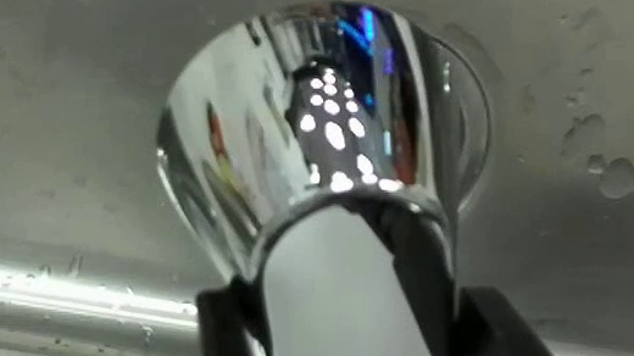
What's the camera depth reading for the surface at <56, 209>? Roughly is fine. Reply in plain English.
About 46 cm from the camera.

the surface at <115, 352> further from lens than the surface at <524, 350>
yes

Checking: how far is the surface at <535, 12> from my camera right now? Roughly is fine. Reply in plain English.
The surface at <535, 12> sits about 48 cm away.

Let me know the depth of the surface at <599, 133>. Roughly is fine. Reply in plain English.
Roughly 50 cm from the viewpoint.

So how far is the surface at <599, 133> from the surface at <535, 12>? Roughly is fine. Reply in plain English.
Best guess: 7 cm.

